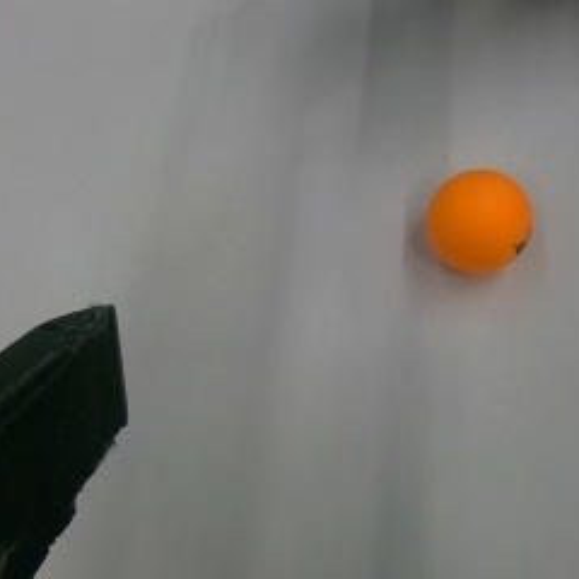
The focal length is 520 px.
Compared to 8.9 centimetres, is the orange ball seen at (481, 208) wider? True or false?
false

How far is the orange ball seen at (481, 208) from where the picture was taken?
Its depth is about 189 millimetres.

